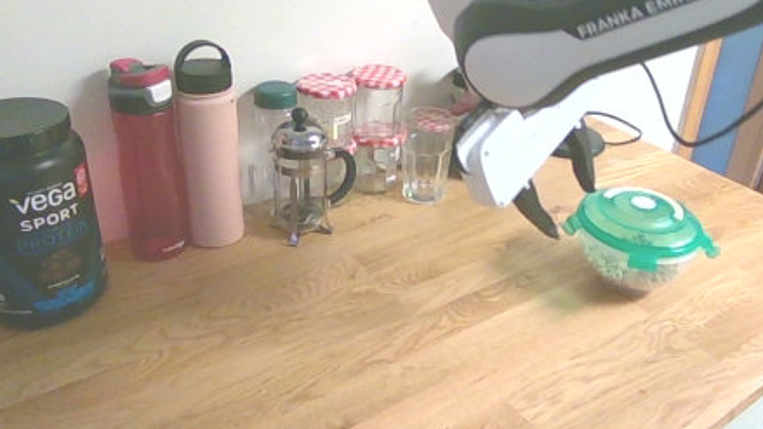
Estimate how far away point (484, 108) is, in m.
0.649
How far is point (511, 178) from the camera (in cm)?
66.8
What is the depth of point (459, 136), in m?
0.636
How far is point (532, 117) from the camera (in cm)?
67.8
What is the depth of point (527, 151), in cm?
67.7
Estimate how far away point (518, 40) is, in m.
0.476
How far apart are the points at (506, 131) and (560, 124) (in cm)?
7.9
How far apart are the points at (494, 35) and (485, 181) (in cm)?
19.6
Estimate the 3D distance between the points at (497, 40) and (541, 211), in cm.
28.0
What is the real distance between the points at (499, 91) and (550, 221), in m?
0.263
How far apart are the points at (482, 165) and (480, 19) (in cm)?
18.4
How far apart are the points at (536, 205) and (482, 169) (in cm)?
10.0
